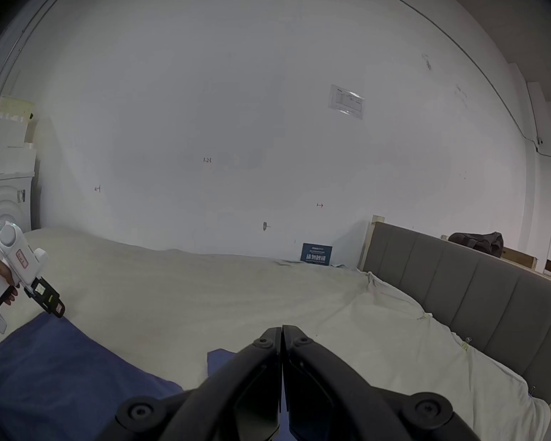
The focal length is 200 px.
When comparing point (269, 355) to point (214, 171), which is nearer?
point (269, 355)

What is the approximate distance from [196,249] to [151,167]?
19.00 inches

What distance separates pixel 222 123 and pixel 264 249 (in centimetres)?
67.6

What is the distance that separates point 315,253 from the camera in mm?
1094

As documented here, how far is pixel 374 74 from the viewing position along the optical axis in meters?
0.996

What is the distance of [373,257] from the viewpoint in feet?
3.166

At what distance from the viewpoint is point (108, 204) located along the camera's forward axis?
861 mm

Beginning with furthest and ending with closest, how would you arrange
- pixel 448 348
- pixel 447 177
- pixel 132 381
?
pixel 447 177 → pixel 448 348 → pixel 132 381

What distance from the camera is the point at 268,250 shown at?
1045 mm

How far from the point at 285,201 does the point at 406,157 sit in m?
0.871

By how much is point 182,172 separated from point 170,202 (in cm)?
15.9

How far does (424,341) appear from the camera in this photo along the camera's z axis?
0.397m

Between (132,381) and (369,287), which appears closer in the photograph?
(132,381)

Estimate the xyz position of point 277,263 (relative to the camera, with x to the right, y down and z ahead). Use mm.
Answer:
(7, 204, 944)

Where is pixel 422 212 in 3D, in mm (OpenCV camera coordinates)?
(1038, -83, 1193)

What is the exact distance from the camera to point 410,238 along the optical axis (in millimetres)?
737

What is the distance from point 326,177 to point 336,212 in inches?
7.79

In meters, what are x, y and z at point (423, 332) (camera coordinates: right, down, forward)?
(0.449, 0.330, 0.437)

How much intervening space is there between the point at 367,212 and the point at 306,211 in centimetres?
38.6

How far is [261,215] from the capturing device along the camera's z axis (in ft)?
3.333

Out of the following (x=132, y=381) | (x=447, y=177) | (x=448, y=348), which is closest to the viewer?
(x=132, y=381)

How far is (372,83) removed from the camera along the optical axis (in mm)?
1005

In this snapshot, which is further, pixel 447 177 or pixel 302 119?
pixel 447 177
